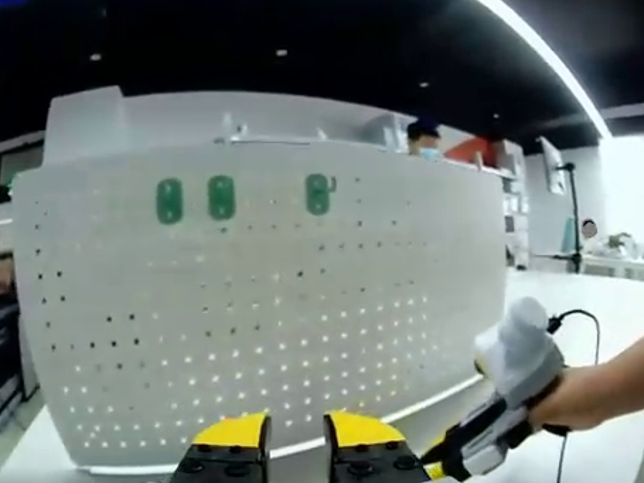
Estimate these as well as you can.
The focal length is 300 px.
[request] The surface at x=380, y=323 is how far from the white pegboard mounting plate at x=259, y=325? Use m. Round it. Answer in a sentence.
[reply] The Euclidean distance from the white pegboard mounting plate at x=259, y=325 to the surface at x=380, y=323 measures 0.15 metres.
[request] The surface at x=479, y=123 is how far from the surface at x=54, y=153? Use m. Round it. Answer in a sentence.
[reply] The Euclidean distance from the surface at x=54, y=153 to the surface at x=479, y=123 measures 5.11 metres.
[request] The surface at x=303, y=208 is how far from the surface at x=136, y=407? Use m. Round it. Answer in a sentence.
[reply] The Euclidean distance from the surface at x=136, y=407 to the surface at x=303, y=208 measures 0.29 metres.
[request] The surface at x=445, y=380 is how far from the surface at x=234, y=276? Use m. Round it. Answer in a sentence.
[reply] The Euclidean distance from the surface at x=234, y=276 to the surface at x=445, y=380 measures 0.37 metres.
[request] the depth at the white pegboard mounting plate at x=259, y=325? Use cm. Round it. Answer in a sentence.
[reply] Seen from the camera, the white pegboard mounting plate at x=259, y=325 lies at a depth of 30 centimetres.
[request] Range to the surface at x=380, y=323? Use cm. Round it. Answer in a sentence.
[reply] From the lens, the surface at x=380, y=323 is about 36 centimetres away.
